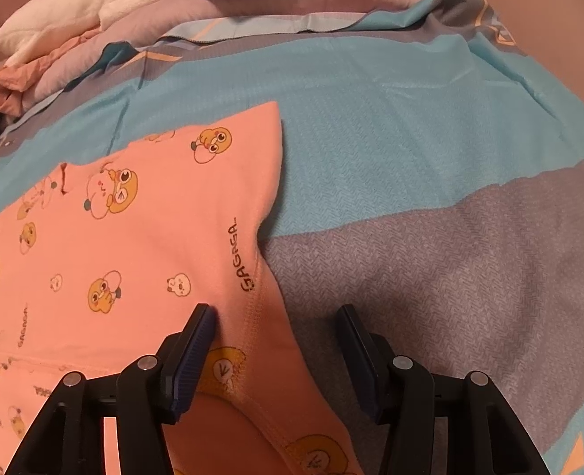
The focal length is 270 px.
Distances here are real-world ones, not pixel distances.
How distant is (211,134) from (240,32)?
25.7cm

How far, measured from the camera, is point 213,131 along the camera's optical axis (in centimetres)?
15.8

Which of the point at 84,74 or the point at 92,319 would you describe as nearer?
the point at 92,319

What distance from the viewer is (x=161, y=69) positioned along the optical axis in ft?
0.84

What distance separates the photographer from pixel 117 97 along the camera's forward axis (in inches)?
9.25

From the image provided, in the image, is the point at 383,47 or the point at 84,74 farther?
the point at 84,74

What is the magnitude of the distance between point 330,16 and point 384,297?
15.49 inches

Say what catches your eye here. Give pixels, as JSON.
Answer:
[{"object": "white plush goose", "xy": [101, 3]}]

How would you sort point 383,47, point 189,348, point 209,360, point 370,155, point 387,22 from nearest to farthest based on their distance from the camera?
point 189,348
point 209,360
point 370,155
point 383,47
point 387,22

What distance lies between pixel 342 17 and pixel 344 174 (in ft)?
1.04

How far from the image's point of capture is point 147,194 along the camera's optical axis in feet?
0.47

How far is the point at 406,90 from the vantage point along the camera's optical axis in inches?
7.72

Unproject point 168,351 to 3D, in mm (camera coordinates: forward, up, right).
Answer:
(80, -39, -42)

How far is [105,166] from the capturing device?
16.5 cm

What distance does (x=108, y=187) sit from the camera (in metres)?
0.15

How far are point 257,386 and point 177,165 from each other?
0.13 metres

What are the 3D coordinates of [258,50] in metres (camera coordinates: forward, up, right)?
(0.252, 0.208, -0.035)

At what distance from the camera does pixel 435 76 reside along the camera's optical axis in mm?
209
